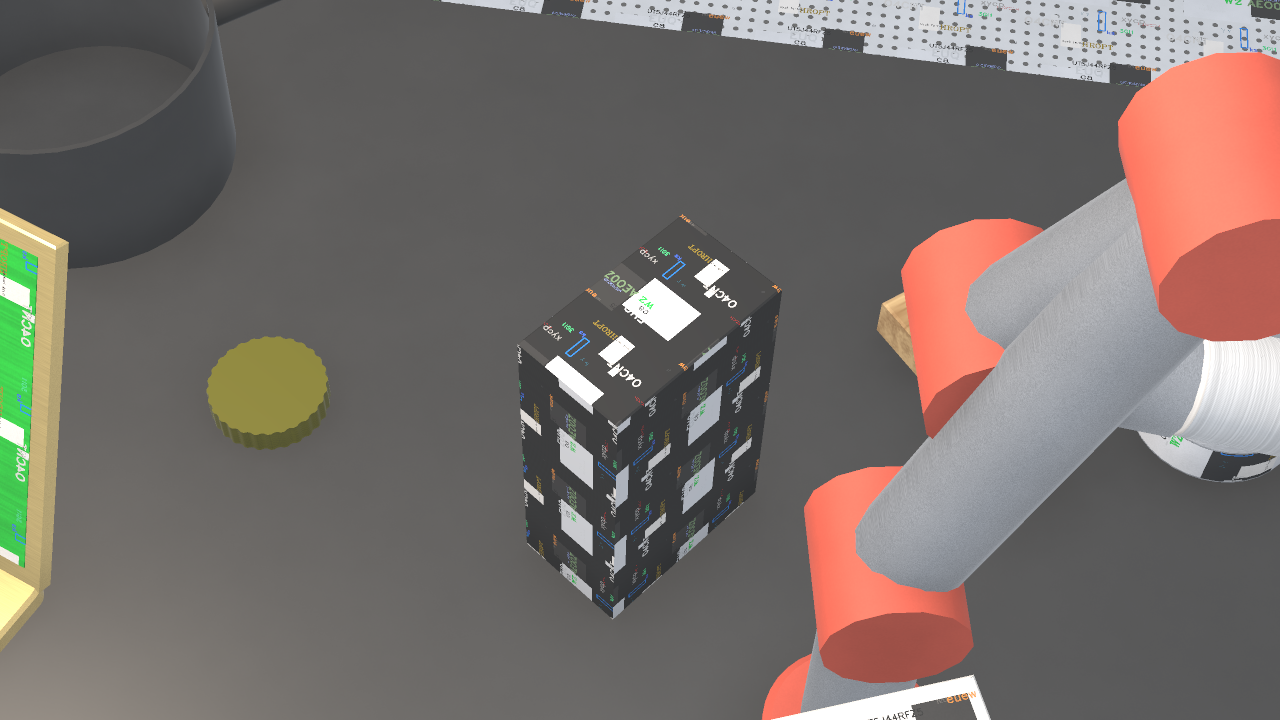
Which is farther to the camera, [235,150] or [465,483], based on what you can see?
[235,150]

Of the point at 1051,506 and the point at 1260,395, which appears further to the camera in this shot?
the point at 1051,506

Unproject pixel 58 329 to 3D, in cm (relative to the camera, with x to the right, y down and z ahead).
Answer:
(-25.1, -1.3, 85.0)

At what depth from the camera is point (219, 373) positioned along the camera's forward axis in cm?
100.2

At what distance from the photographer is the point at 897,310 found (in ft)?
3.349

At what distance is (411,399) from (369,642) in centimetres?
14.0

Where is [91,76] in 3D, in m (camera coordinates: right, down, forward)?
(-0.315, -0.163, 1.133)

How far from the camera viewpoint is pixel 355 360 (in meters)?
1.026

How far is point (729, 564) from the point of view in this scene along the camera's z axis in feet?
3.151

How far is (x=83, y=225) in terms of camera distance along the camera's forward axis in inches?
40.49

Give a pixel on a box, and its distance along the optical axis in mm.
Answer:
(645, 412), 818 mm

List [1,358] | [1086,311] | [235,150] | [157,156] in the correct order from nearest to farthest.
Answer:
[1086,311] < [1,358] < [157,156] < [235,150]

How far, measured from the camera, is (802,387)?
102.2 centimetres

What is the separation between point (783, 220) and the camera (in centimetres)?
108.7

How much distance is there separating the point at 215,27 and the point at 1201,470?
557 mm

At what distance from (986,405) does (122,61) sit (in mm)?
659

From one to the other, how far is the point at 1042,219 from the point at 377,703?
455 millimetres

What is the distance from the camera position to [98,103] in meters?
1.121
